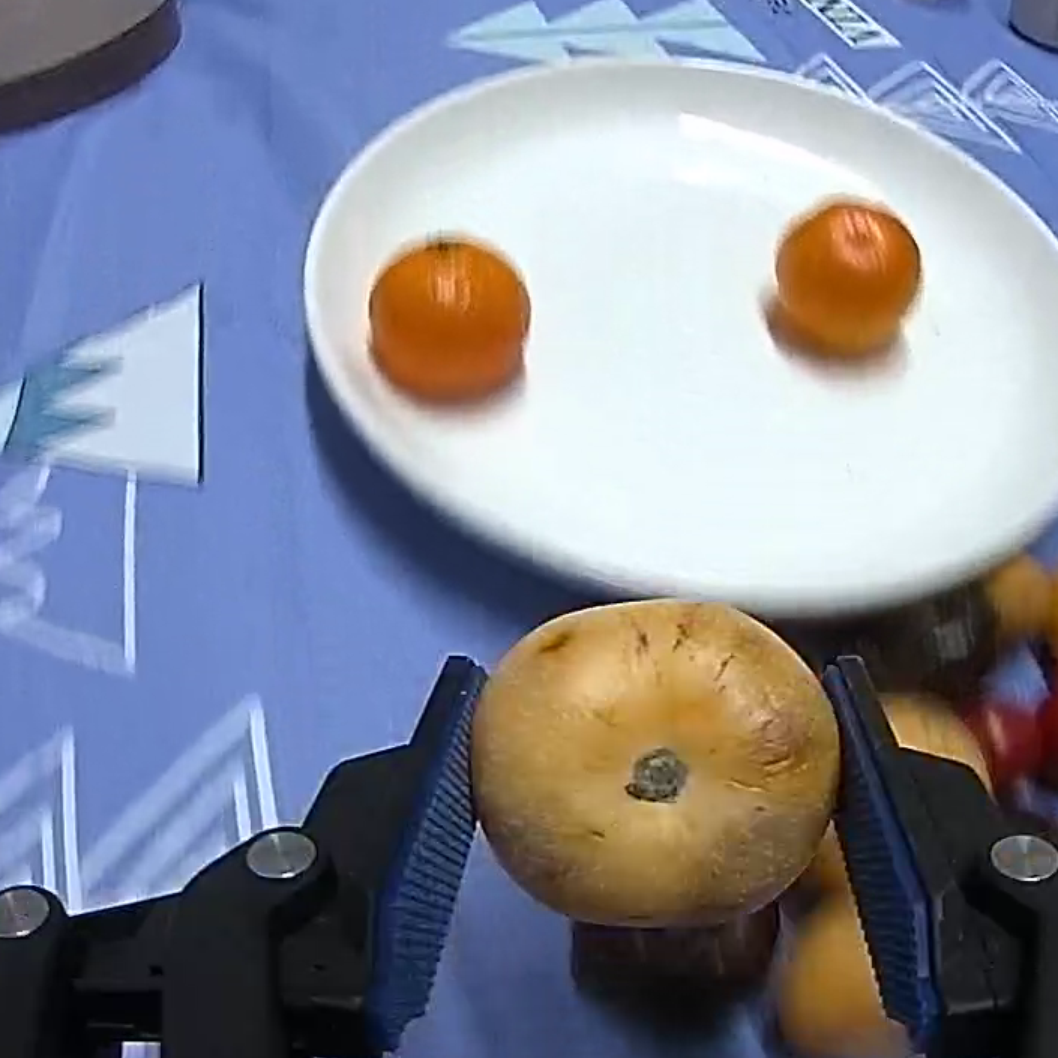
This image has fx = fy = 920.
Side to side, the width of the tan fruit located at (649,749) is about 4.2 centimeters.
The actual distance between the tan fruit located at (649,749) and the white plate located at (665,450) is close to 16.8 centimeters.
Comparing the white plate with the tan fruit located at (649,749), the nearer to the camera is the tan fruit.
